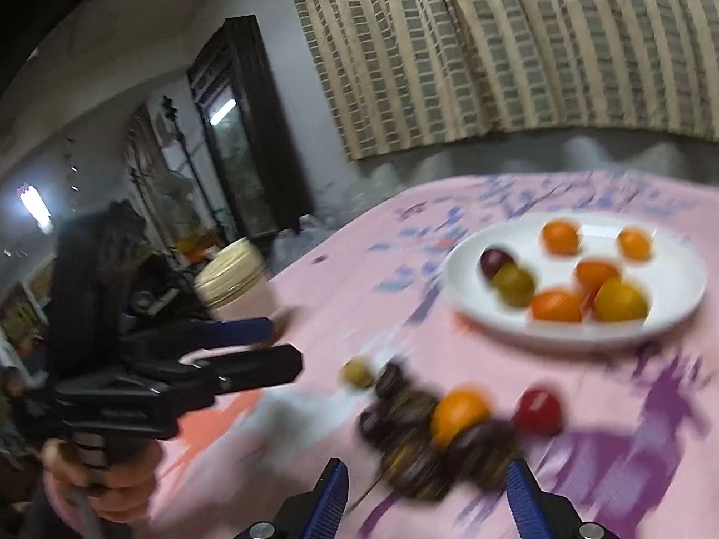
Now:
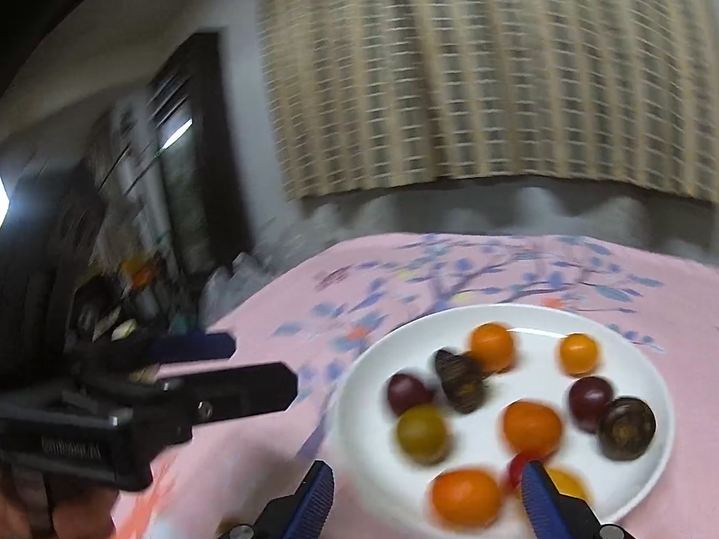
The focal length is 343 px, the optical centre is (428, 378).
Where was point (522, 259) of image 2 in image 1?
[576, 188]
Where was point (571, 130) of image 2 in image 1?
[607, 84]
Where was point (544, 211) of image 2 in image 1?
[591, 158]
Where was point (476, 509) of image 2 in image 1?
[565, 312]
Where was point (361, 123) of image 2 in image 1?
[411, 87]
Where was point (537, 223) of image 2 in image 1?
[585, 168]
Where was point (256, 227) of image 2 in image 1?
[315, 192]
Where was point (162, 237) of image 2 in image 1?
[218, 211]
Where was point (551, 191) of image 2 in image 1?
[595, 140]
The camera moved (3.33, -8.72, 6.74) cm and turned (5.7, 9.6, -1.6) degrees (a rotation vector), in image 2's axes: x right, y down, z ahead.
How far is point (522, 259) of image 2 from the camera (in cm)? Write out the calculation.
In image 1: (576, 188)
Lens distortion: too large to triangulate
Depth ~ 47.3 cm
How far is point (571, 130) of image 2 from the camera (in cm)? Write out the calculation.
In image 1: (607, 84)
Lens distortion: too large to triangulate
Depth ~ 62.8 cm
